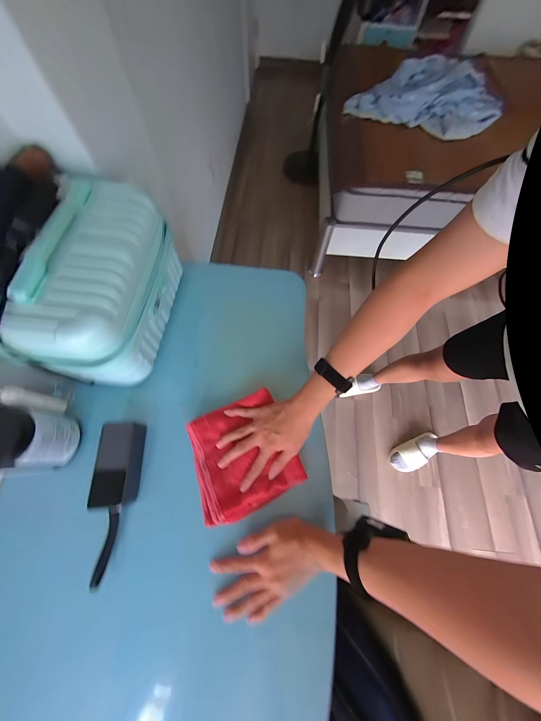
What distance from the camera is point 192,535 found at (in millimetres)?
1054

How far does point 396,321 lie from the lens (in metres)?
0.333

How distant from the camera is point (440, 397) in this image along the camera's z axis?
4.138ft

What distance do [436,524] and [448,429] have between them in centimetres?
44.8

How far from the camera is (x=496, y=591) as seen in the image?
19.3 cm

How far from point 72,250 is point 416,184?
1273 mm

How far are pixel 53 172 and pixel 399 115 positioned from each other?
1422 millimetres

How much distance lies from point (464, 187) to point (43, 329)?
1475 mm

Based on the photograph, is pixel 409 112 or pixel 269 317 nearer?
pixel 269 317

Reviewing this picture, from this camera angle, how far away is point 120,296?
347 mm

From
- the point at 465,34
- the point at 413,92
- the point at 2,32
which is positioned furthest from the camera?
the point at 465,34

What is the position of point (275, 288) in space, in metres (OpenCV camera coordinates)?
(0.012, -0.175, 0.583)

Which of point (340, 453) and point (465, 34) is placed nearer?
point (340, 453)

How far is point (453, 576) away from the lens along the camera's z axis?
0.718 ft

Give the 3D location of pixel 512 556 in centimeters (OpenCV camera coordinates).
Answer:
(99.9, 80.9, 99.2)

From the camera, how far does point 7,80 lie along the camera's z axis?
1.187 feet

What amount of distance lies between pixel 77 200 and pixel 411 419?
4.717ft

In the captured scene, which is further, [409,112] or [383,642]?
[409,112]

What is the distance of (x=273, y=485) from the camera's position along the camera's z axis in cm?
39.9

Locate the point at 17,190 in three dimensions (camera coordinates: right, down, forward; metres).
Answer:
(-0.369, -0.249, 0.350)

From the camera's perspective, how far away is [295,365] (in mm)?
660

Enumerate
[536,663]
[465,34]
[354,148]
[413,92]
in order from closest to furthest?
[536,663], [413,92], [354,148], [465,34]

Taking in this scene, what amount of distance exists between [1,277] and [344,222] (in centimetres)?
125.1
